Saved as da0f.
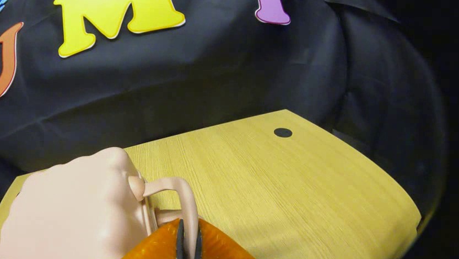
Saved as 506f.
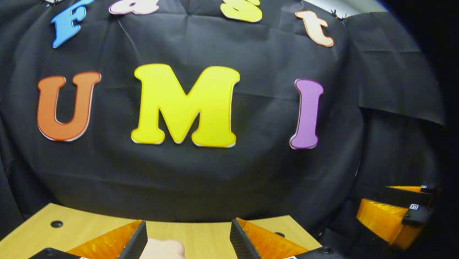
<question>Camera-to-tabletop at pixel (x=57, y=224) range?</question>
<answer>28.4cm</answer>
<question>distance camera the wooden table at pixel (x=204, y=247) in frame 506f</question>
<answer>42.2cm</answer>
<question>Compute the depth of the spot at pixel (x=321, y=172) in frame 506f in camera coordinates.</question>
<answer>68.0cm</answer>
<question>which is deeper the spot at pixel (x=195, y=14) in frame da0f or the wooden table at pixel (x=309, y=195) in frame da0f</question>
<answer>the spot at pixel (x=195, y=14) in frame da0f</answer>
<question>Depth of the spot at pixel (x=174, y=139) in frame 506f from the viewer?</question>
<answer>50.8cm</answer>
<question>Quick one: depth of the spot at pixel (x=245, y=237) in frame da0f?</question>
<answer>20.5cm</answer>
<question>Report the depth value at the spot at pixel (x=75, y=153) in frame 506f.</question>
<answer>41.1cm</answer>
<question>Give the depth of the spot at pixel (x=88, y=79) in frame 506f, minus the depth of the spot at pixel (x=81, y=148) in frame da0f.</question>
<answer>6.3cm</answer>
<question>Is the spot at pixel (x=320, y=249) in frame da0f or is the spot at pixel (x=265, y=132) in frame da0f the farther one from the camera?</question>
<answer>the spot at pixel (x=265, y=132) in frame da0f</answer>
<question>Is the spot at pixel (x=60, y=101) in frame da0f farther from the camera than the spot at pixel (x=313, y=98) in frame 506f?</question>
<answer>no</answer>
